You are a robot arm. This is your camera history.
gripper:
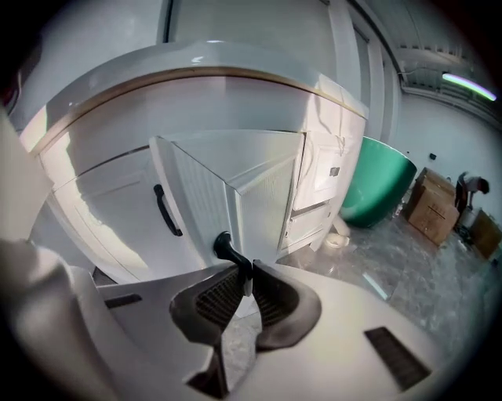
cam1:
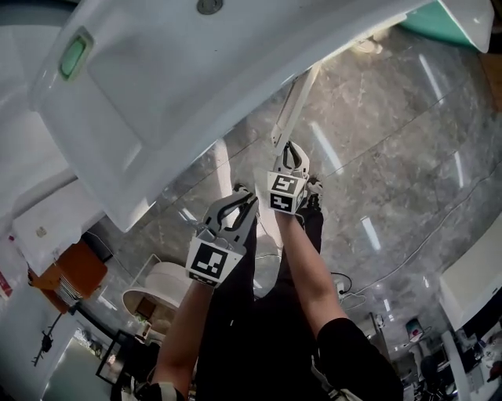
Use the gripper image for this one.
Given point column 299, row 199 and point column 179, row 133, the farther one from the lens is point column 299, row 199.
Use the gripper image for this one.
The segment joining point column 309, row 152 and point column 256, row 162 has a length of 15 centimetres.
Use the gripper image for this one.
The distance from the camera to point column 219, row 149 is 17 centimetres.
